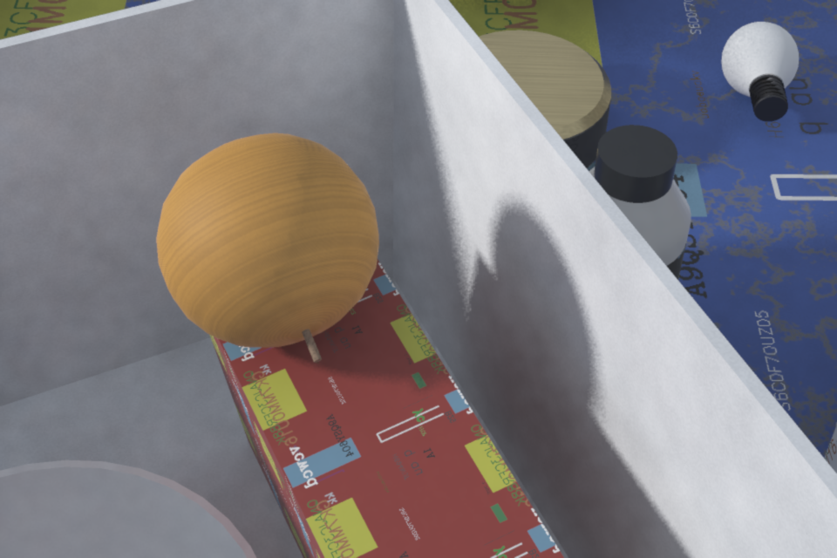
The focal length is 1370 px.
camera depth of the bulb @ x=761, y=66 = 67.0 centimetres.
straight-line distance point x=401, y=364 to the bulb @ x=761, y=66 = 32.2 centimetres.
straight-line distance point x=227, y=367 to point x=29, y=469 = 8.6 centimetres.
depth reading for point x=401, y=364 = 43.2 centimetres.
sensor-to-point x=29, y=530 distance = 48.9 centimetres.
